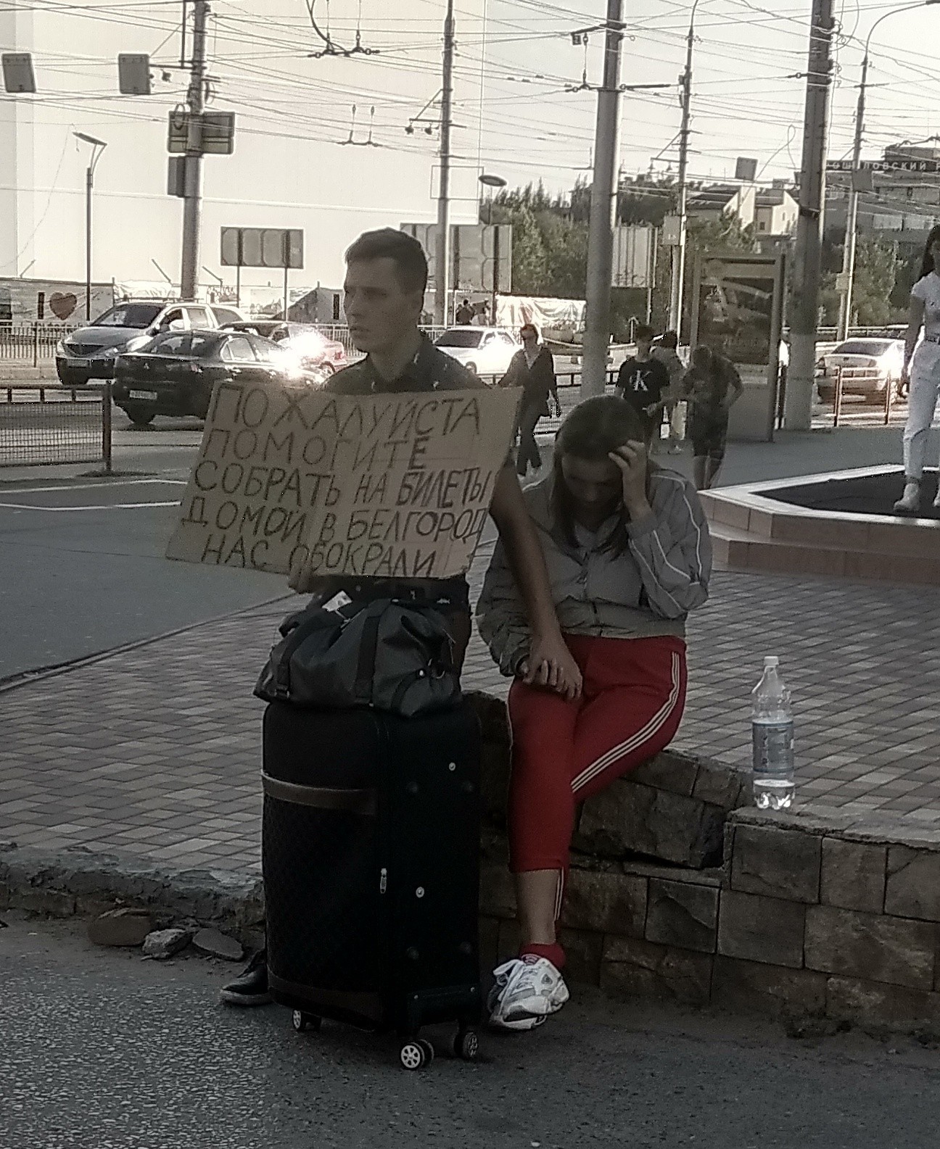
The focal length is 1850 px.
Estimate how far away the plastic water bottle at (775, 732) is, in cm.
478.1
